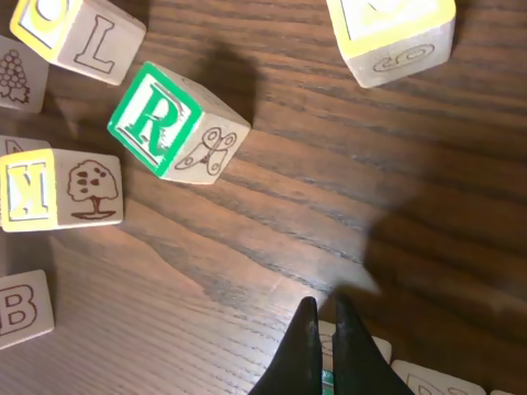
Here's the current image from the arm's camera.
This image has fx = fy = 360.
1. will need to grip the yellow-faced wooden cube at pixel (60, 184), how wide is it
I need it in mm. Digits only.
29
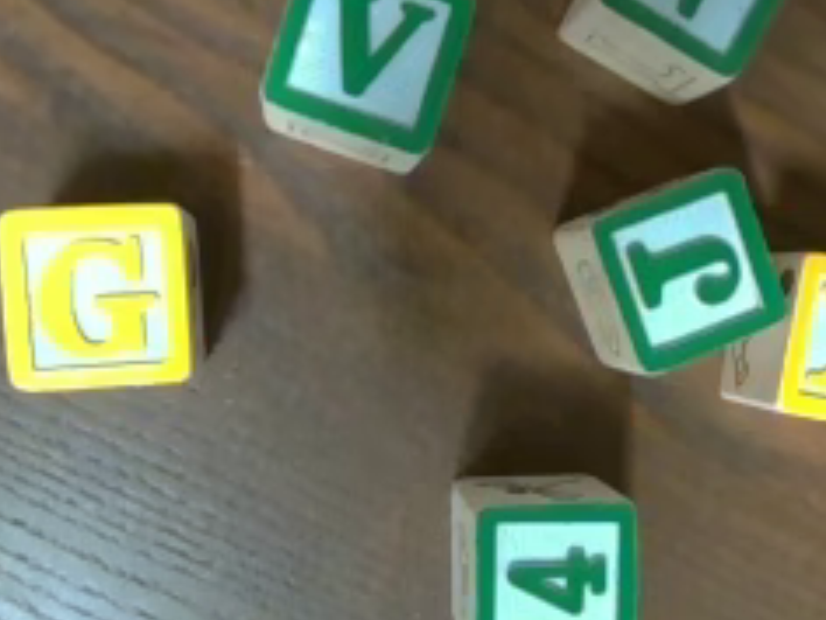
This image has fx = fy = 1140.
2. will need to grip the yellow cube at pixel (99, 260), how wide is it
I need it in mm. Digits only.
31
